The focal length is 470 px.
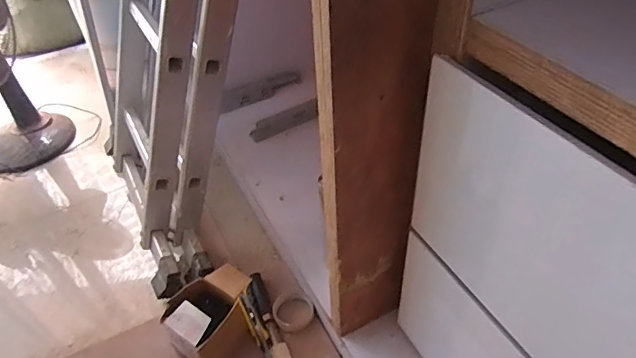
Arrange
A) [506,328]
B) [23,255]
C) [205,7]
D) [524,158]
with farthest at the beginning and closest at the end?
[23,255]
[205,7]
[506,328]
[524,158]

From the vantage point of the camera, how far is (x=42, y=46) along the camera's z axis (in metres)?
2.116

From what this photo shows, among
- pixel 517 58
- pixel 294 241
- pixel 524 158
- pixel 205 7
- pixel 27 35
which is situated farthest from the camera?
pixel 27 35

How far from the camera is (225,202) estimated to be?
4.299ft

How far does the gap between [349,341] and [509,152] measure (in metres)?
0.525

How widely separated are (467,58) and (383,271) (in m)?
0.415

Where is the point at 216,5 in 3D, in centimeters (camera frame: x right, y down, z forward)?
(-18.5, -31.6, 85.2)

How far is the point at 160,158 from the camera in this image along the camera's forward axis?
985mm

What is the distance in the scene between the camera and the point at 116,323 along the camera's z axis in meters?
1.070

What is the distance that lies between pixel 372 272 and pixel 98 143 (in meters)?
1.202

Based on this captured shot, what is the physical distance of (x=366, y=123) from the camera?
0.569 metres

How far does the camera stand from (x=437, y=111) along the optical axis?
54.0cm

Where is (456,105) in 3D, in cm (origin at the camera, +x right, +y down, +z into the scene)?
(15.4, -8.1, 52.3)

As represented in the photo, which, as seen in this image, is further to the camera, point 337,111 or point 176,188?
point 176,188

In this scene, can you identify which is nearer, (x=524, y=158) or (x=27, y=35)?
(x=524, y=158)

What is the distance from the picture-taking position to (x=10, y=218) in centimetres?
132.3

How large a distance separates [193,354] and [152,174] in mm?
385

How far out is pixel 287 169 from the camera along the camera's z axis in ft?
3.845

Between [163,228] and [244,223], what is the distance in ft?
0.774

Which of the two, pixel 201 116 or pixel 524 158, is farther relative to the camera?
pixel 201 116

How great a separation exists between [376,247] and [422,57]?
12.78 inches

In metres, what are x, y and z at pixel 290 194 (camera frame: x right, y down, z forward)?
(-0.067, 0.038, 1.131)

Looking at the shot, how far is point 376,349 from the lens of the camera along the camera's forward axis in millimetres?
868
